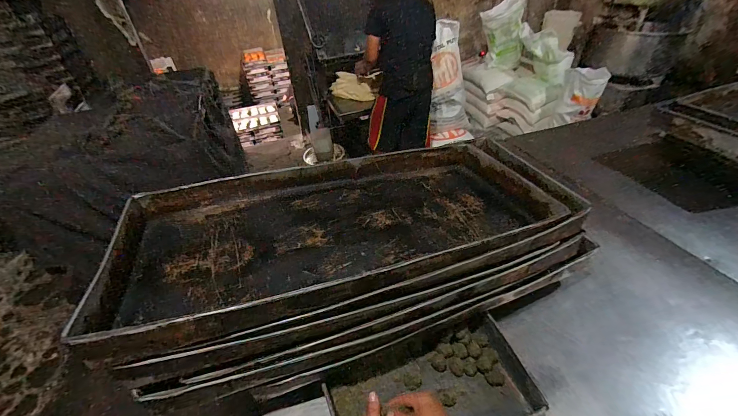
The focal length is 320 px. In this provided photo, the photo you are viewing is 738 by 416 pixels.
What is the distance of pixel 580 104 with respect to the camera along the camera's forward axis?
2.23 m

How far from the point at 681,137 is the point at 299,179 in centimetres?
119.3

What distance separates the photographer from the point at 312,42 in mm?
2065

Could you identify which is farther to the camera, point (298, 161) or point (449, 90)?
point (298, 161)

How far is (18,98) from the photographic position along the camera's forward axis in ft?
4.80

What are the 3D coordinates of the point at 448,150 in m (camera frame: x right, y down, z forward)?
(0.212, -0.154, 0.847)

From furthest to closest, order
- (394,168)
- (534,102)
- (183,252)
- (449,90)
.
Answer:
(534,102)
(449,90)
(394,168)
(183,252)

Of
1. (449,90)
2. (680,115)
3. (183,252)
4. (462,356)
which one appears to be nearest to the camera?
(183,252)

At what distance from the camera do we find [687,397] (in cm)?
56.9

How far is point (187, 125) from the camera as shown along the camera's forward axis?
1.68m

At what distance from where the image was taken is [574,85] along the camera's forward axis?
222.4cm

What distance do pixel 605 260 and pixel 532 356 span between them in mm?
326

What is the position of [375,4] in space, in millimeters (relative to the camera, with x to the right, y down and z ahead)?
(36, -1181, 1840)

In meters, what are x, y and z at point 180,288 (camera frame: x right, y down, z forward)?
(-0.309, 0.132, 0.519)

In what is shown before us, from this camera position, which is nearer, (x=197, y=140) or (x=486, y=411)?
(x=486, y=411)

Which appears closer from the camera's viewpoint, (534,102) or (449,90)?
(449,90)

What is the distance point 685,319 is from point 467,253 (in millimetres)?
545

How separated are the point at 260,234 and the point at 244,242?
3.2 centimetres

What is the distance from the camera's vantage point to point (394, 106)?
2049 mm

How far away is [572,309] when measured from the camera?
72.5cm

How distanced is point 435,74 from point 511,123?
33.41 inches

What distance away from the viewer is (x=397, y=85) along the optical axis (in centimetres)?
200.3

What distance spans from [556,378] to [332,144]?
177.3 centimetres
